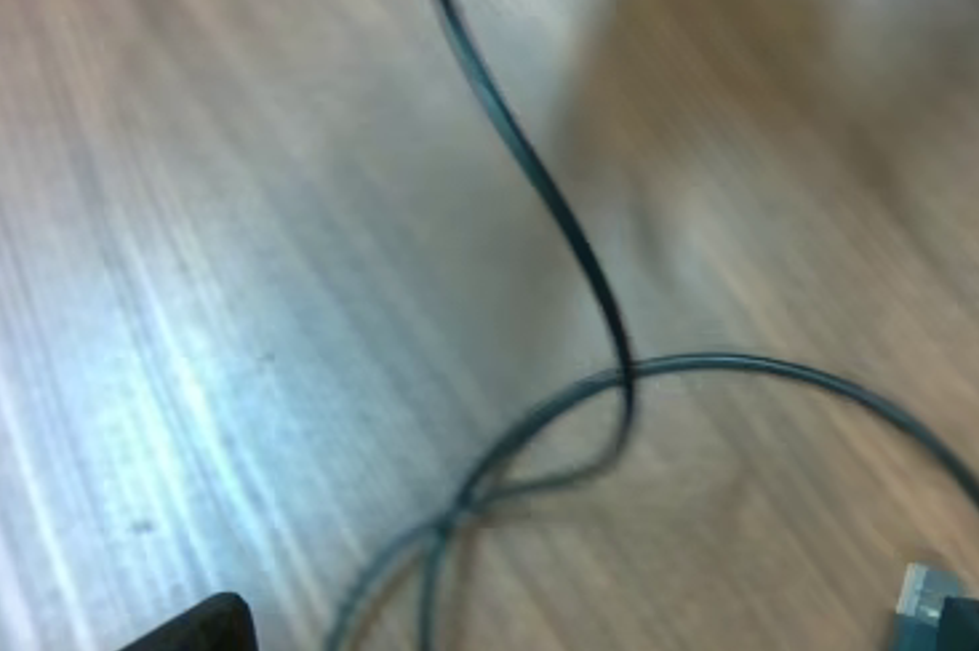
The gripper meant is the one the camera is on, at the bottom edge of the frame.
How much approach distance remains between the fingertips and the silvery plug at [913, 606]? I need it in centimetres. 8.6
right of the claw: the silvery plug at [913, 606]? yes
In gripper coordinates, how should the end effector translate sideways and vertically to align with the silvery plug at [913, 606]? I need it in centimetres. right: 7.2; down: 7.4
